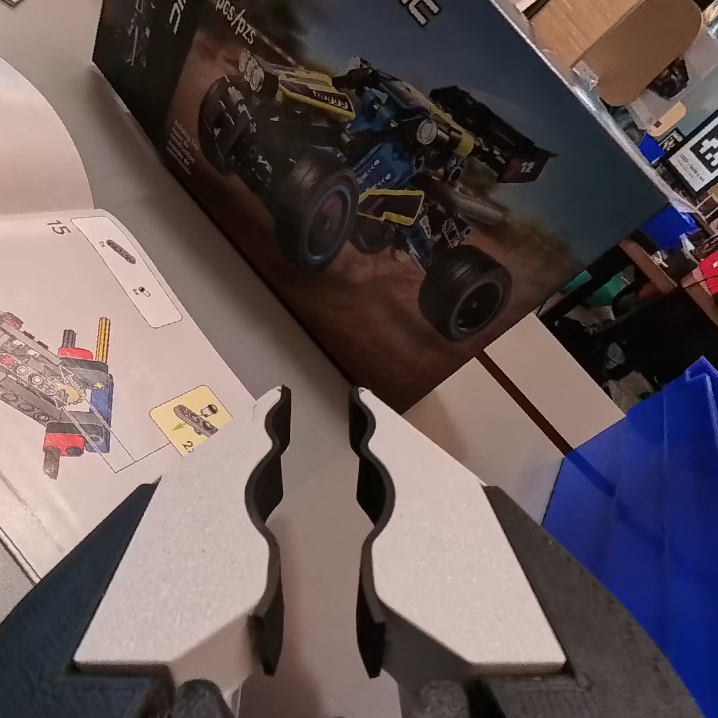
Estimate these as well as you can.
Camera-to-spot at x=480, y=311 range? 20.5 centimetres
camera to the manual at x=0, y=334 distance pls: 14.6 centimetres
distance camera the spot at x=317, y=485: 19.2 centimetres
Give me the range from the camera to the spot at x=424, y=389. 22.7 centimetres
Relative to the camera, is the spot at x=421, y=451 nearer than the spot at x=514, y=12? Yes
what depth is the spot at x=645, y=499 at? 21.5 centimetres
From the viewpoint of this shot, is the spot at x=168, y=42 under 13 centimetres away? No
